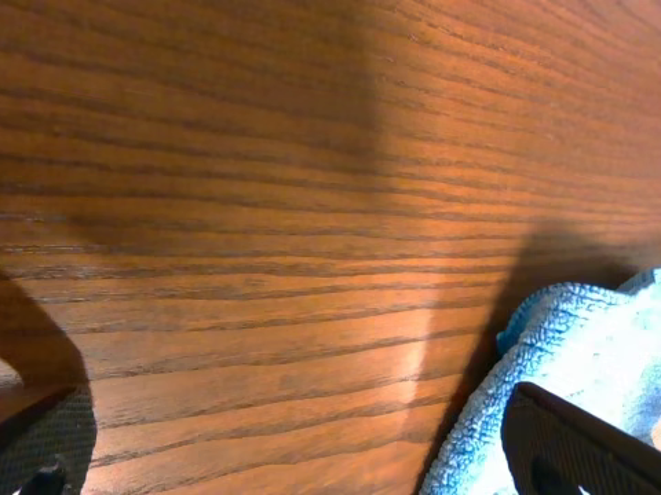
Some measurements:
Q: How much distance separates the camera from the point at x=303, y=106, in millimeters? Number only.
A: 115
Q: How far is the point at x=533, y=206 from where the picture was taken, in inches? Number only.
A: 7.8
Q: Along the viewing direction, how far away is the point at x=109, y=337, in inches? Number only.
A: 3.8
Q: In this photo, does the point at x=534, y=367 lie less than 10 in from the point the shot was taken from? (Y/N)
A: Y
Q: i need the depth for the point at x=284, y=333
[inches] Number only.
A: 5.0
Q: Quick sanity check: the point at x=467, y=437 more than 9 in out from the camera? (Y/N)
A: N
